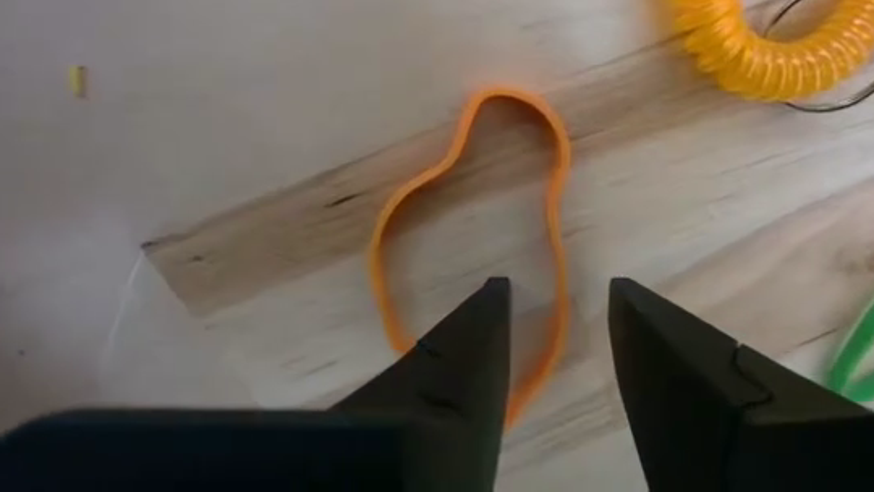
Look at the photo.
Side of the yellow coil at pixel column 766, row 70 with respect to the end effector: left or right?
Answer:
right
